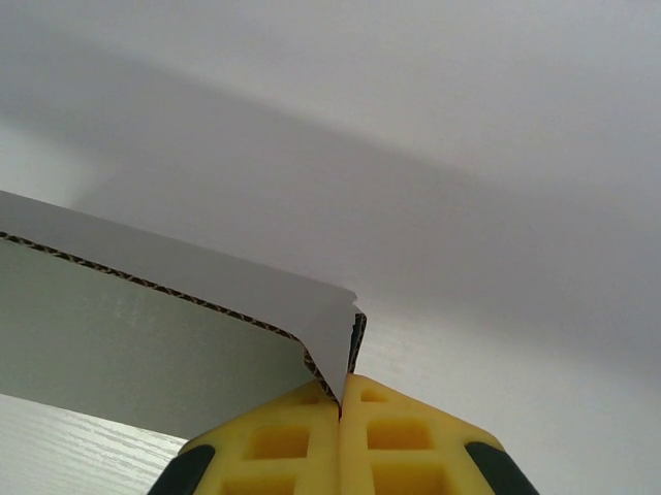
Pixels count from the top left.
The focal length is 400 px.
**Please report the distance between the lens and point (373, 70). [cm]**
22.7 cm.

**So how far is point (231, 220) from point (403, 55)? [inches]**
5.3 in.

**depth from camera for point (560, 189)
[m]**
0.228 m.

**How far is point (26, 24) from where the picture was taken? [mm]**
215 mm.

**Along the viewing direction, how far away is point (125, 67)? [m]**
0.217 m.

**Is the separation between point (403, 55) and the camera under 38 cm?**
Yes.

